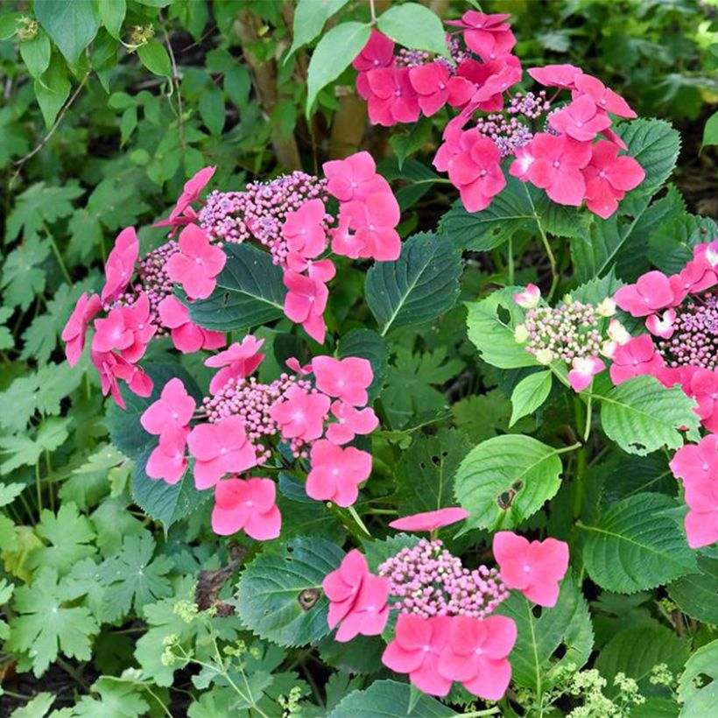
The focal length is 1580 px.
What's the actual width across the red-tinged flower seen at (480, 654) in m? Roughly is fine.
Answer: Somewhere near 0.04 metres.
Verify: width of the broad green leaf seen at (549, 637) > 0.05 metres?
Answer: yes
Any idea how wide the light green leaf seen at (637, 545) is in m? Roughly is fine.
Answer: 0.06 metres, roughly.
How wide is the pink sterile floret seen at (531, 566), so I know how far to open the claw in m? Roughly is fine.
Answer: Around 0.04 metres across.
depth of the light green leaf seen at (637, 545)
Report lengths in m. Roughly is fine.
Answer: Estimated at 0.87 metres.
